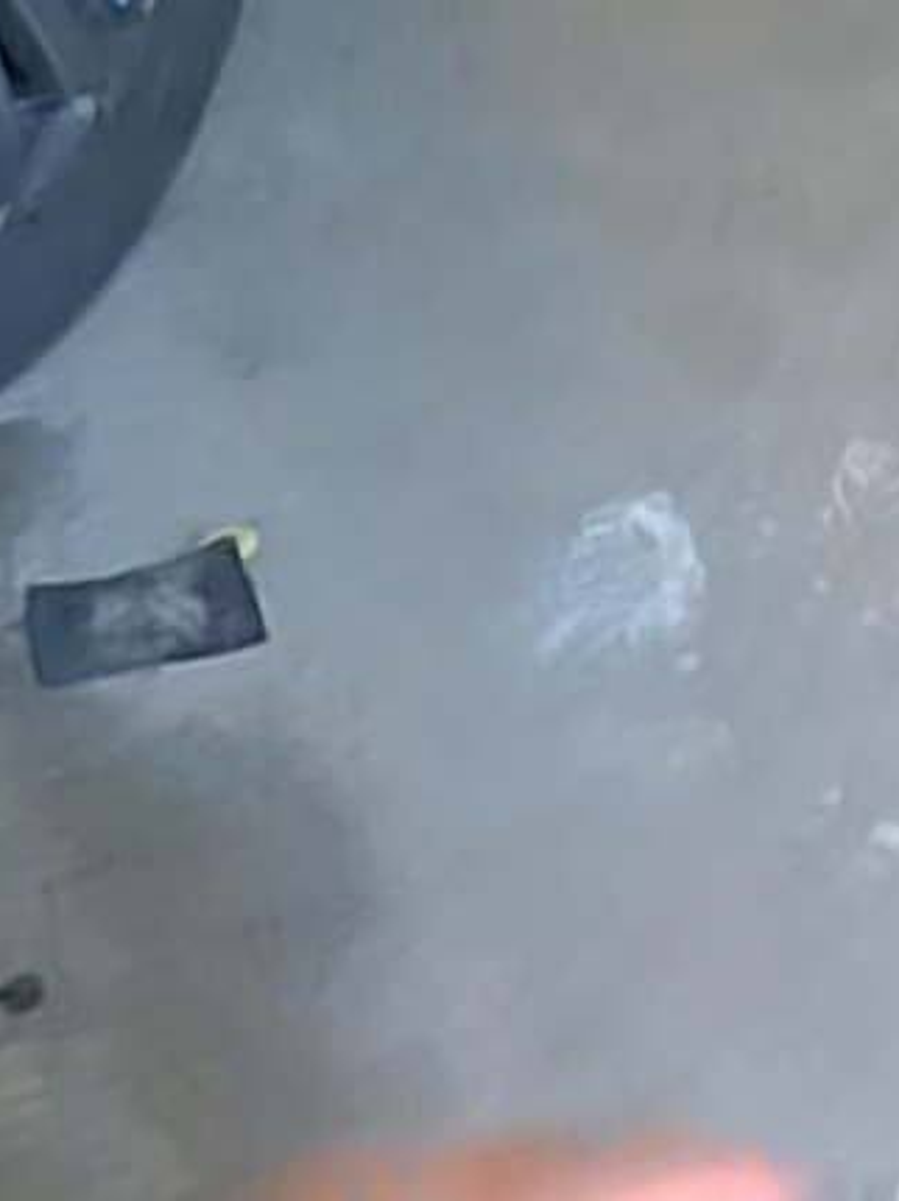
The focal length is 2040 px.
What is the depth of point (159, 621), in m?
1.094
